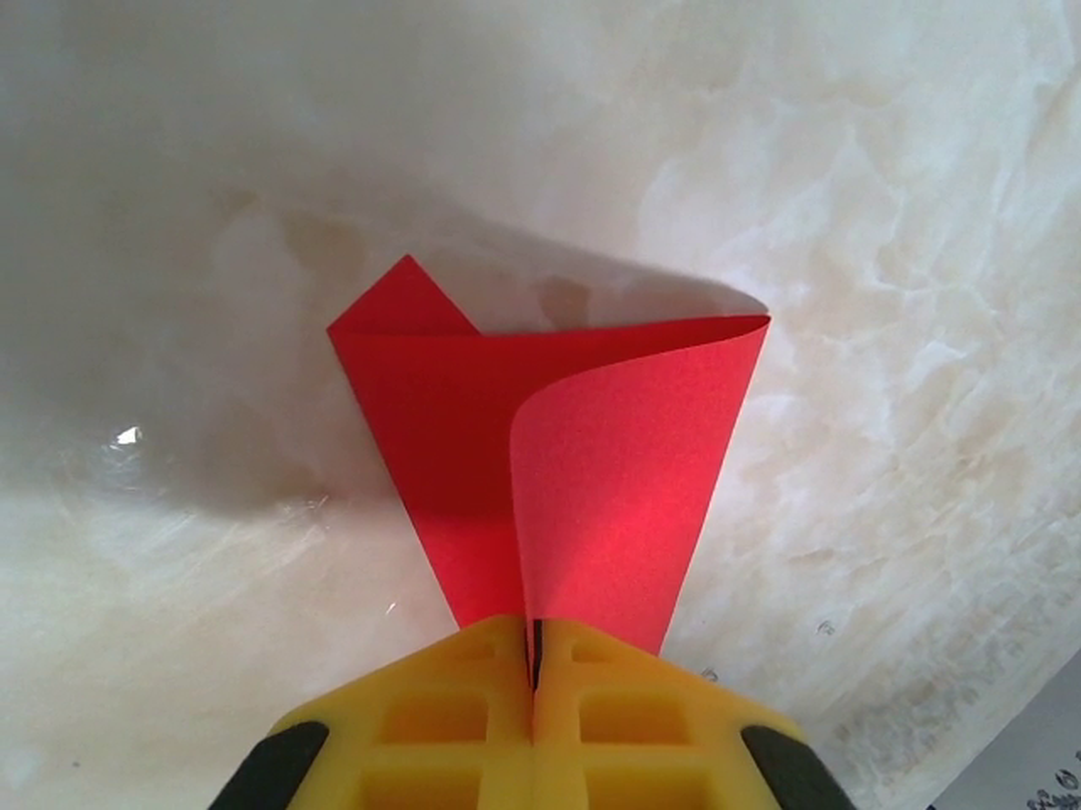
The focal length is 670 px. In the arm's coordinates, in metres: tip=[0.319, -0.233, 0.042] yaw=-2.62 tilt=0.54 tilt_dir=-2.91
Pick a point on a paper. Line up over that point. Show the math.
Paper: pixel (583, 456)
Where the gripper would land: (459, 539)
Error right in the image ≈ 0.024 m
Error up in the image ≈ 0.009 m
Image right, in the arm's axes = (cos(yaw), sin(yaw)) = (cos(-2.62), sin(-2.62)) = (-0.867, -0.498)
Image up, in the arm's axes = (-sin(yaw), cos(yaw)) = (0.498, -0.867)
Move = error right × image right + error up × image up = 0.024 × (-0.867, -0.498) + 0.009 × (0.498, -0.867) = (-0.016, -0.020) m
Goal = tip + move = (0.319, -0.233) + (-0.016, -0.020) = (0.303, -0.253) m
Distance to move = √((-0.016)² + (-0.020)²) = 0.026 m
Already lined up (within 0.02 m)? 0.026 ≥ 0.02, so no
